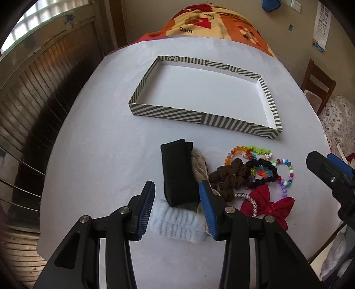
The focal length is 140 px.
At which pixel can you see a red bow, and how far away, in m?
(268, 206), 0.175 m

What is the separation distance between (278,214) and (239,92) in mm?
312

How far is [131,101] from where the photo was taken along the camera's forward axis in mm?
256

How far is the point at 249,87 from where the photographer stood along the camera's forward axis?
34.1cm

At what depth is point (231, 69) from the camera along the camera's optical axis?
34.3cm

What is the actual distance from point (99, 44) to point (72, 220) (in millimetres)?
729

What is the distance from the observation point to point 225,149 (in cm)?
24.5

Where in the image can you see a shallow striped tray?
(169, 112)

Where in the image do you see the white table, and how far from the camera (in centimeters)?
(100, 155), 23.3 centimeters

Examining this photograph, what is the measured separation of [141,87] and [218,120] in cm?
18.9

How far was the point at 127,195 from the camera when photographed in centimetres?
20.3

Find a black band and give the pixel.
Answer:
(177, 173)

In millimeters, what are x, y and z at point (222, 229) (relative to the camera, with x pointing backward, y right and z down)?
(-66, 25, 46)

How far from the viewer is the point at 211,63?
1.119 ft

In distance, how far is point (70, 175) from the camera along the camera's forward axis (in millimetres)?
210

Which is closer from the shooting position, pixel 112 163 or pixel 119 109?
pixel 112 163

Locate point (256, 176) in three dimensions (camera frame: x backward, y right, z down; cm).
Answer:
(-21.9, 14.7, 5.1)

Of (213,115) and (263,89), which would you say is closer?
(213,115)

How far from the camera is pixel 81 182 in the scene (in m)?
0.207

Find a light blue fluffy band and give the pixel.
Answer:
[177,222]

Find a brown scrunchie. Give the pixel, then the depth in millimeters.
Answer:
[229, 177], 196 millimeters

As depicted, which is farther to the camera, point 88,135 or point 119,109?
point 119,109

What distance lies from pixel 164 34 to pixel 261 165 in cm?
53.6
